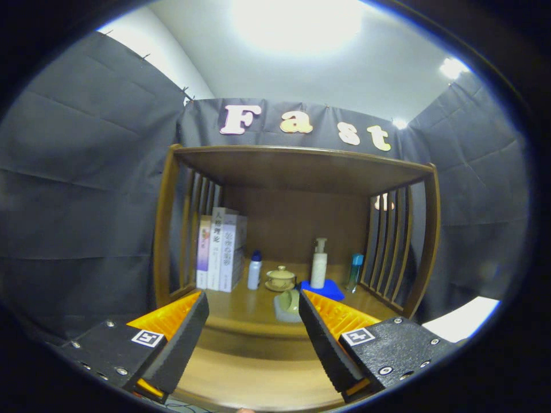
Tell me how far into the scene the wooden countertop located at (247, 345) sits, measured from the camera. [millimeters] 237
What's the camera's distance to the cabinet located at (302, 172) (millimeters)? 429
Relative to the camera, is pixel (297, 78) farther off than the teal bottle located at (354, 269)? Yes
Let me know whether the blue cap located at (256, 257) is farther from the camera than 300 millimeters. Yes
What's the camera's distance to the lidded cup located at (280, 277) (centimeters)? 48.4
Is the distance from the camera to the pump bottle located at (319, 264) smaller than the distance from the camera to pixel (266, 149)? No
